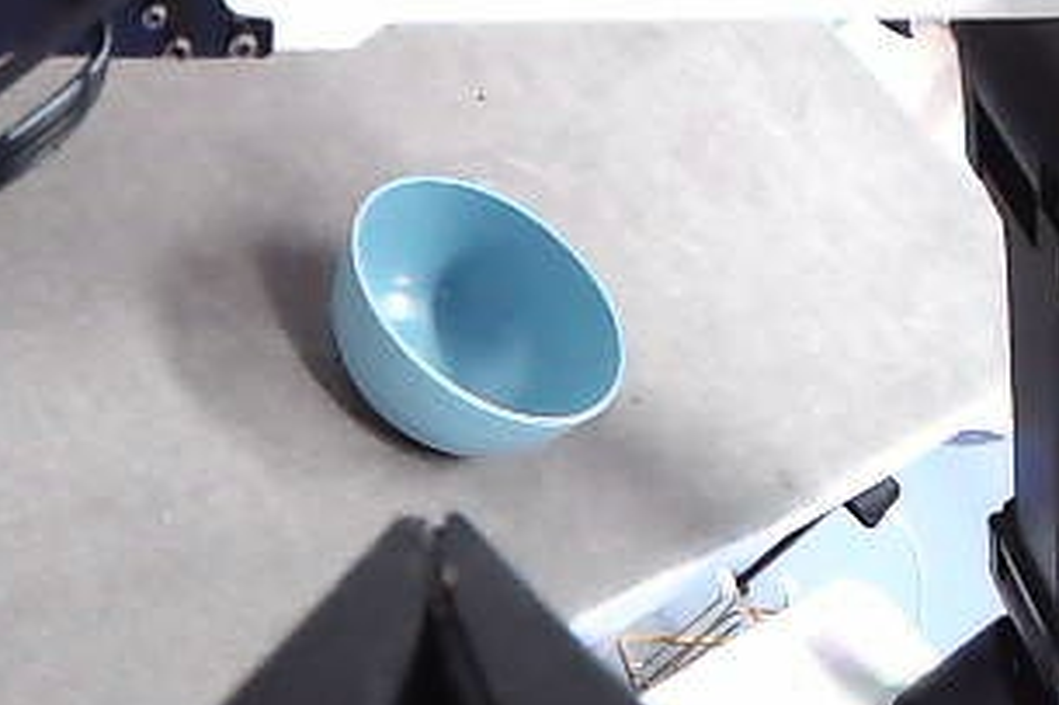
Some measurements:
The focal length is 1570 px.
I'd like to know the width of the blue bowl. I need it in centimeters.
Around 11.5 cm.
